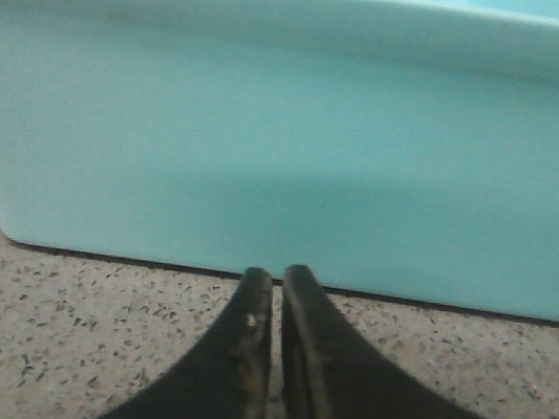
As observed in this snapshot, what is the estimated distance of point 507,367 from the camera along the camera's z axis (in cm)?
16.8

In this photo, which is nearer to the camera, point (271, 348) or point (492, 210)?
point (271, 348)

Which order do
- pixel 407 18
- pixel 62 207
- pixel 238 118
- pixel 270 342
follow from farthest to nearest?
pixel 62 207 → pixel 238 118 → pixel 407 18 → pixel 270 342

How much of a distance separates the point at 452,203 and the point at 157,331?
9.6 centimetres

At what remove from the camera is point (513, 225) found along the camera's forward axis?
0.153 meters

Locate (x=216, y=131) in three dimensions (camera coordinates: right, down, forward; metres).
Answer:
(-0.017, -0.021, 0.139)

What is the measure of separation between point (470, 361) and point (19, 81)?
156 millimetres

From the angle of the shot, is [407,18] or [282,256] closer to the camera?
[407,18]

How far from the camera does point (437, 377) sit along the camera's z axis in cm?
16.2

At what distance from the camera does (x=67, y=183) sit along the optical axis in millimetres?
157

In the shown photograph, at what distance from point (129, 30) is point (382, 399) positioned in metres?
0.101

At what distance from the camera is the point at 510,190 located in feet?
0.473

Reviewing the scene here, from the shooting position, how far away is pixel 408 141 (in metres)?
0.136

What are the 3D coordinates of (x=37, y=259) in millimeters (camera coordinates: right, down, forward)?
(-82, 17, 178)

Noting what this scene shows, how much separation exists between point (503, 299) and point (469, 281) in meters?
0.015

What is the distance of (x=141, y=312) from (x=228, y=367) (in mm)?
101

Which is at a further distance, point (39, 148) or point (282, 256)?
point (282, 256)

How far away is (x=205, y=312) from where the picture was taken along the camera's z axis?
0.554ft

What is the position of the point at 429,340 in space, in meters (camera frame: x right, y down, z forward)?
(0.049, 0.043, 0.172)

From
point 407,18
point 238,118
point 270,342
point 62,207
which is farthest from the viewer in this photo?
point 62,207

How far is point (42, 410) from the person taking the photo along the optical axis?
0.457ft

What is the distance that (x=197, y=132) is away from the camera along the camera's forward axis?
0.459 feet

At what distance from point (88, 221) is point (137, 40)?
0.222ft
